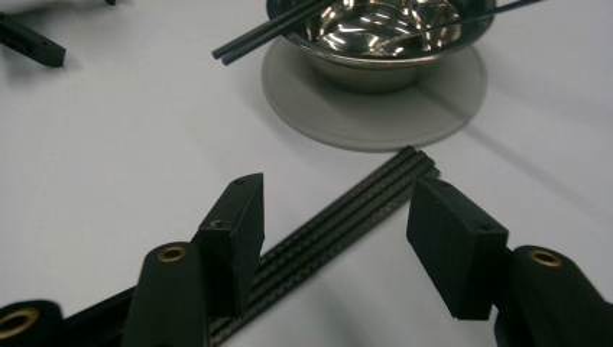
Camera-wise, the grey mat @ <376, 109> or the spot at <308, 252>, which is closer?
the spot at <308, 252>
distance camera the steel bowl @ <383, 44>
~230 mm
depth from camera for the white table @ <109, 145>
~204 mm
